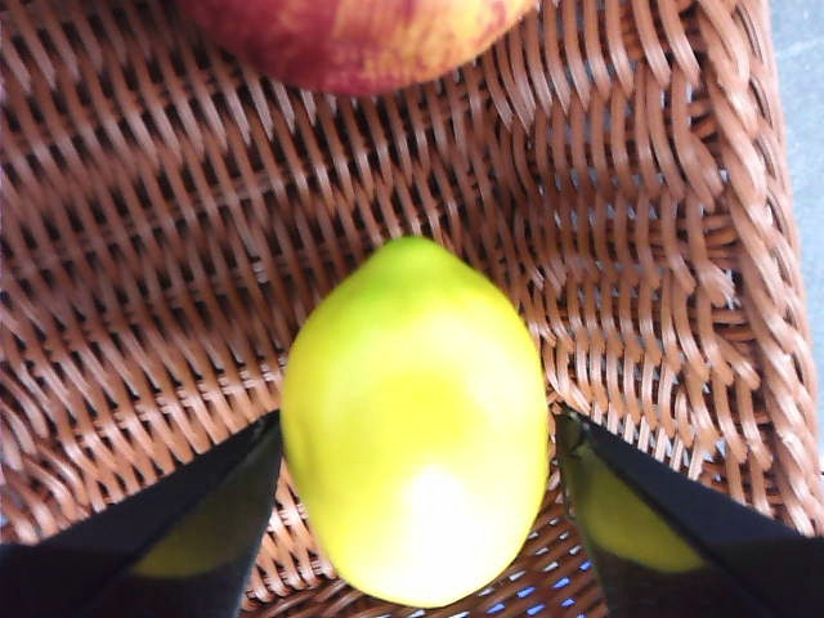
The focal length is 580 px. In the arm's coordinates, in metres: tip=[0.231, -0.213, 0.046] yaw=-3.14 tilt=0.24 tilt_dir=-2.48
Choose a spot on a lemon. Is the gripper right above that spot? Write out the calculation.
Lemon: pixel (415, 426)
Going straight down, the gripper lands at: (421, 428)
Offset right in the image ≈ -0.006 m
Offset up in the image ≈ 0.012 m
Image right, in the arm's axes = (cos(yaw), sin(yaw)) = (cos(-3.14), sin(-3.14)) = (-1.000, -0.002)
Image up, in the arm's axes = (-sin(yaw), cos(yaw)) = (0.002, -1.000)
Move = offset right × image right + offset up × image up = -0.006 × (-1.000, -0.002) + 0.012 × (0.002, -1.000) = (0.006, -0.012) m
Goal = tip + move = (0.231, -0.213) + (0.006, -0.012) = (0.237, -0.225) m
Length of the move = √(0.006² + (-0.012)²) = 0.013 m
Lined up (within 0.02 m)? 0.013 < 0.02, so yes
